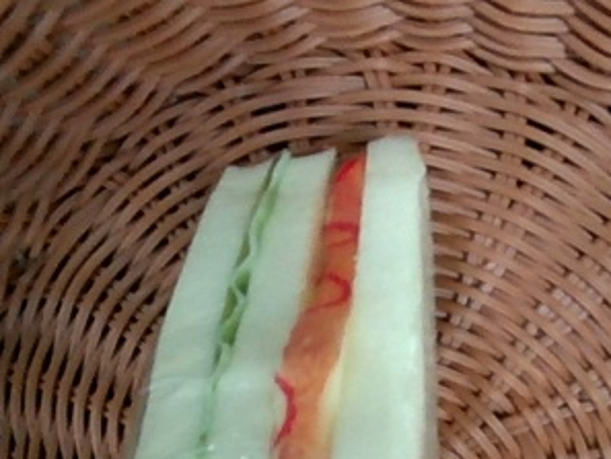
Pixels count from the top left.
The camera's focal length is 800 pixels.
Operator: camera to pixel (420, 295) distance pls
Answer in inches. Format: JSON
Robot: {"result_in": 5.9}
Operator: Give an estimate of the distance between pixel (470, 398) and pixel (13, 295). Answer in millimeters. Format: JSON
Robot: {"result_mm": 119}
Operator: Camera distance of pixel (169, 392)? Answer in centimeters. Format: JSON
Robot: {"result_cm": 14.5}
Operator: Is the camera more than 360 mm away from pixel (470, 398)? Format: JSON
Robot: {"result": false}
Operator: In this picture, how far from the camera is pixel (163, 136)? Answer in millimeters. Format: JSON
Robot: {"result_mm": 199}
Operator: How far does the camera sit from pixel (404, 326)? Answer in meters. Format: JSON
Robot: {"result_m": 0.144}
